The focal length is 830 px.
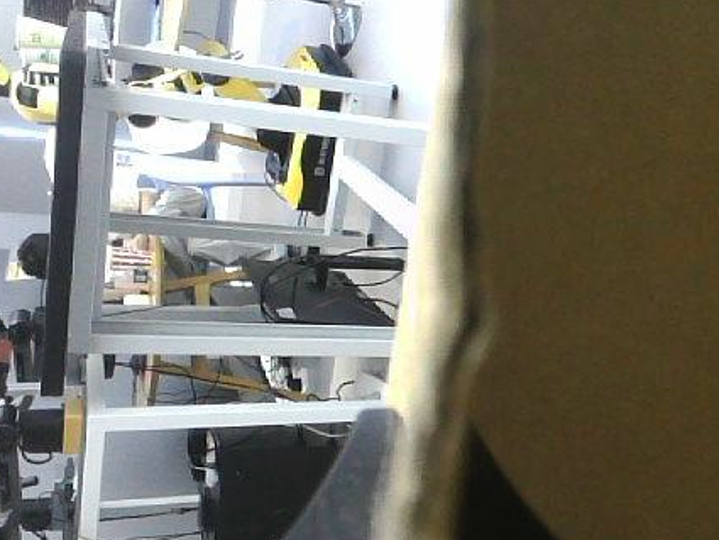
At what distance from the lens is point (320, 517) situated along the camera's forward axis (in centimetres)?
8.8

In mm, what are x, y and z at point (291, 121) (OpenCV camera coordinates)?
(-156, -345, 1935)

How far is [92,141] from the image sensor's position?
1693 millimetres

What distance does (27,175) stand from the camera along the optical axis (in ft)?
15.754

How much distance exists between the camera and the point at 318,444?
273.7cm

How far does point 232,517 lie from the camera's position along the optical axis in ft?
8.741

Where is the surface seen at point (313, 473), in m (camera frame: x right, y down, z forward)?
(-0.145, 0.654, 2.728)

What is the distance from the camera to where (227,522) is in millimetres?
2662

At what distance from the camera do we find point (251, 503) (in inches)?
105.47

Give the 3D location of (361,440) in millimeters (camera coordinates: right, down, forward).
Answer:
(0, 21, 105)

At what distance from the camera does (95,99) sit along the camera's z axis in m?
1.675

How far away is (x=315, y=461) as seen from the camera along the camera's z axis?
2.730m
